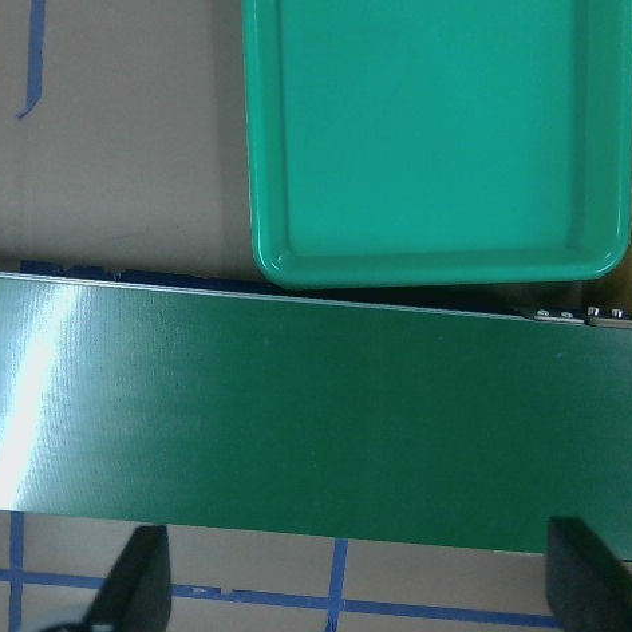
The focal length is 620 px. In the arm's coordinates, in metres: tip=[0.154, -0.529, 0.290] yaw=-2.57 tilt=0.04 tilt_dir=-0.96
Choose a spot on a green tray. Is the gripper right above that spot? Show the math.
Green tray: at (441, 133)
Where the gripper would land: (329, 377)
Gap right in the image ≈ 0.081 m
Gap up in the image ≈ 0.159 m
Image right, in the arm's axes = (cos(yaw), sin(yaw)) = (cos(-2.57), sin(-2.57)) = (-0.841, -0.541)
Image up, in the arm's axes = (-sin(yaw), cos(yaw)) = (0.541, -0.841)
Move = gap right · image right + gap up · image up = 0.081 · (-0.841, -0.541) + 0.159 · (0.541, -0.841) = (0.018, -0.178) m
Goal = tip + move = (0.154, -0.529) + (0.018, -0.178) = (0.172, -0.707) m
Distance to move = √(0.018² + (-0.178)²) = 0.179 m
Lined up (within 0.02 m)? 0.179 ≥ 0.02, so no
